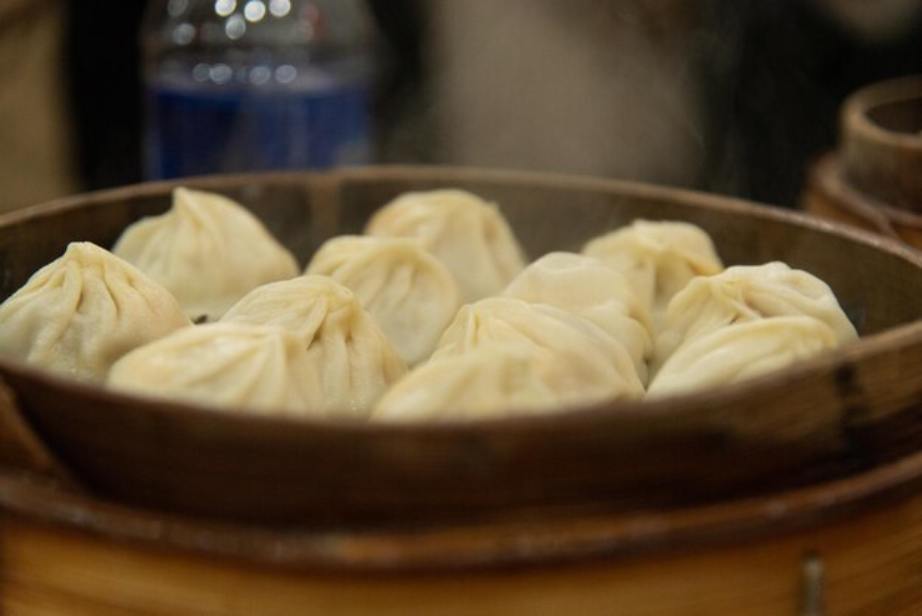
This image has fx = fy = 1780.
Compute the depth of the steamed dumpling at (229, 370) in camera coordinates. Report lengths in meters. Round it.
The camera's distance to the steamed dumpling at (229, 370) comes out to 0.45 m.
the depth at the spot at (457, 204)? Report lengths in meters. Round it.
The spot at (457, 204) lies at roughly 0.60 m from the camera.
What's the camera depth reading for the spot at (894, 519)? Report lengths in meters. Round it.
In camera coordinates, the spot at (894, 519) has a depth of 0.43 m.
